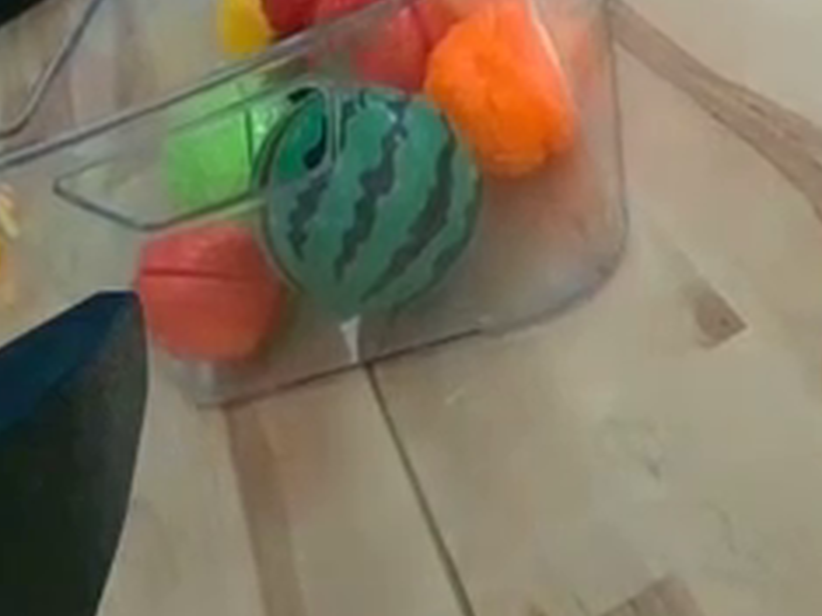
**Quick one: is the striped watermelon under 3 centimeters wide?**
no

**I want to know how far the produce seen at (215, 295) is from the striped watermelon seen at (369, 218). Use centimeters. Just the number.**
5.7

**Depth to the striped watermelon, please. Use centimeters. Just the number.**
28.7

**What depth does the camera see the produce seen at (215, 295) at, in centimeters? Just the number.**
31.5

